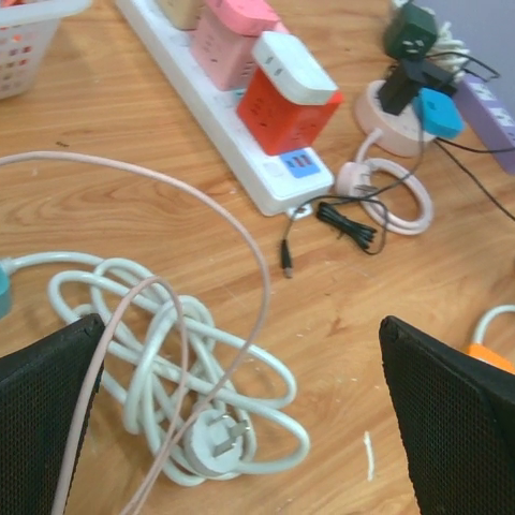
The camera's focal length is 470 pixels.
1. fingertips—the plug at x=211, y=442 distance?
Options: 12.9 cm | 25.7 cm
12.9 cm
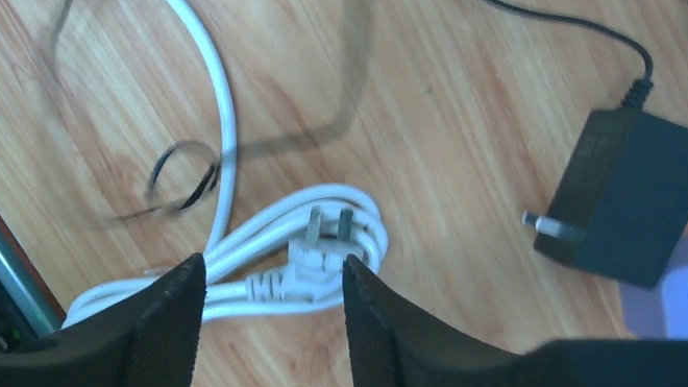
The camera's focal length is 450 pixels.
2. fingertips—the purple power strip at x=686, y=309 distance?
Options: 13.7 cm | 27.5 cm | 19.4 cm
19.4 cm
